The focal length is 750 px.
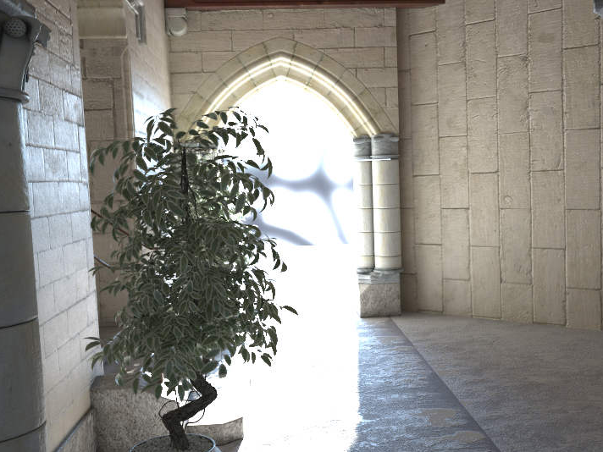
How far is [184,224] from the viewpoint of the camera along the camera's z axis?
2938 mm

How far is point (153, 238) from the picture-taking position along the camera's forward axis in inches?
114

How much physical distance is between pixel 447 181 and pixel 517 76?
3.81 ft

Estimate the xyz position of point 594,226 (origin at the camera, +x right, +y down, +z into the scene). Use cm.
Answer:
(245, 0, 615)

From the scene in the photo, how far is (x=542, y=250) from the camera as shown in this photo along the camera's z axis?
6484 mm

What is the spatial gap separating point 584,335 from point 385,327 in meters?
1.71

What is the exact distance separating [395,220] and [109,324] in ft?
10.2

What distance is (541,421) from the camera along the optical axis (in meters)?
3.93

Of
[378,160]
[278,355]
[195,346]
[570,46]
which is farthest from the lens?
[378,160]

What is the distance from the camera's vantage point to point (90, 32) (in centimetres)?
499

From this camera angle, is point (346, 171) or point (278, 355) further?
point (346, 171)

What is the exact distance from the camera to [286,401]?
14.9 feet

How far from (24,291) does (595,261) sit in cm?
550

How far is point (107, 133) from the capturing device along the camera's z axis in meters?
5.07

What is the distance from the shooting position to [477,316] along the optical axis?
6.97m

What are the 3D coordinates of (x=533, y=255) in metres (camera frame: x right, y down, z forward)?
(2.05, 0.26, 6.55)

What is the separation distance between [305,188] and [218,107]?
2111 millimetres

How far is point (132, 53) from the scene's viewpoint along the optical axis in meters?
5.19

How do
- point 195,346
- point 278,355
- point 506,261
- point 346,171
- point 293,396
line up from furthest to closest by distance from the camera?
point 346,171, point 506,261, point 278,355, point 293,396, point 195,346

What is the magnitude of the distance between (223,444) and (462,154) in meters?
4.09

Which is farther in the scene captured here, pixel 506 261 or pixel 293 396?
pixel 506 261

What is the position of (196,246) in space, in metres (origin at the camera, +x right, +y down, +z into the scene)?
(-0.37, 0.07, 2.70)

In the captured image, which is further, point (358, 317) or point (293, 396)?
point (358, 317)
